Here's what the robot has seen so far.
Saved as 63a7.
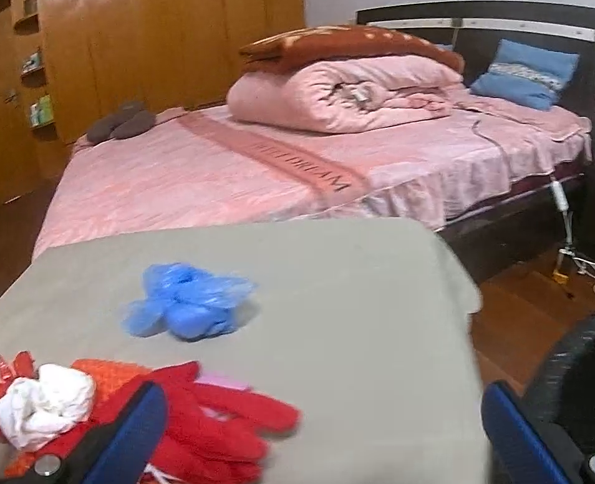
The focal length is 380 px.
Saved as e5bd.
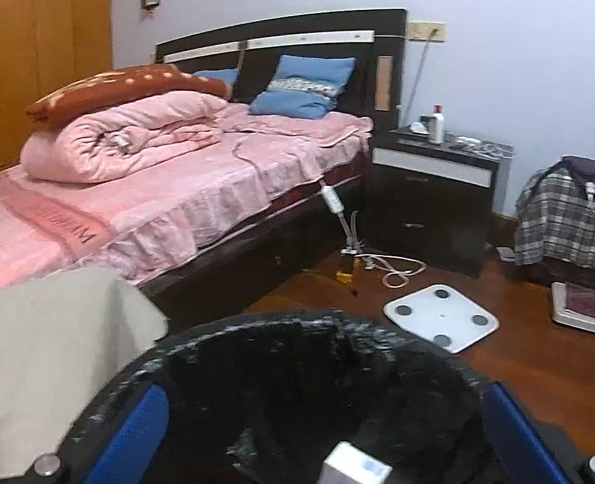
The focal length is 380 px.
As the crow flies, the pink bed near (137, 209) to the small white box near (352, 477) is 82.0 cm.
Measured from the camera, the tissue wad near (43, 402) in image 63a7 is 20.4 cm away.
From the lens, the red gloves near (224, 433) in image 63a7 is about 18.0 cm away.
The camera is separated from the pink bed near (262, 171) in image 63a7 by 88.1 cm.
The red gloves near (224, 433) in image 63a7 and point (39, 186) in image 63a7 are 374.9 cm apart.
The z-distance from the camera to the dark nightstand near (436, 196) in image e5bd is 132.5 cm.
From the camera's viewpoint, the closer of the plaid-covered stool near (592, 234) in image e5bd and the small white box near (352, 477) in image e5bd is the small white box.
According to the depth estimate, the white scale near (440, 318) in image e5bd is 112.6 cm from the camera.
